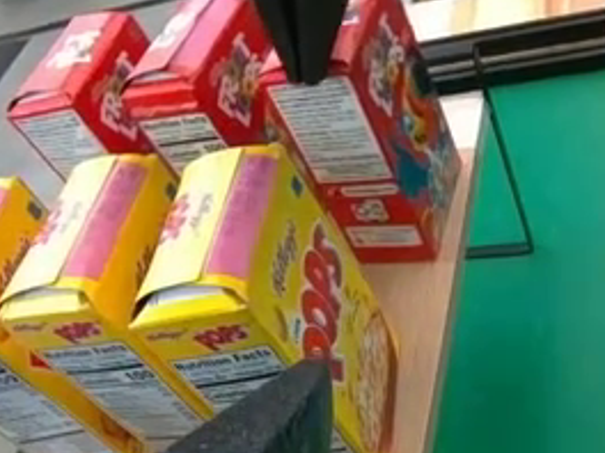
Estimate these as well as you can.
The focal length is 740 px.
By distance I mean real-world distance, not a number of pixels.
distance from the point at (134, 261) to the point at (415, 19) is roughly 612 mm
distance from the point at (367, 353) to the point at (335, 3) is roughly 134 mm
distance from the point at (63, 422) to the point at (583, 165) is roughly 422 mm
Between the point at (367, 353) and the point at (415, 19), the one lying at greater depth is the point at (415, 19).
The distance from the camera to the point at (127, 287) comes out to 266 mm.
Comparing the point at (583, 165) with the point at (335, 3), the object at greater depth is the point at (583, 165).
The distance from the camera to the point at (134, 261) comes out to 271 mm.
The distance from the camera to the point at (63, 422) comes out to 330 mm.
